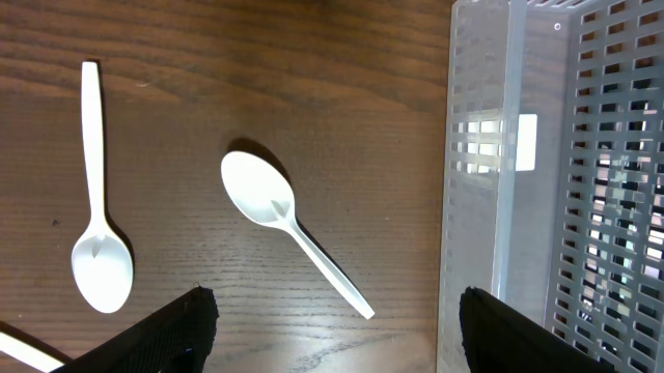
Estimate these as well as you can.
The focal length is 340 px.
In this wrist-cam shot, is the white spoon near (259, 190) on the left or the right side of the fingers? Left, judging by the image.
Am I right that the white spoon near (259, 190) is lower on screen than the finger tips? No.
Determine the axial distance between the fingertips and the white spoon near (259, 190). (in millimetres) About 139 millimetres, forward only.
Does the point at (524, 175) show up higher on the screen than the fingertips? Yes.
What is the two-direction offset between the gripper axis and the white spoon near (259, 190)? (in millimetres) It's 51 millimetres to the left and 33 millimetres down.
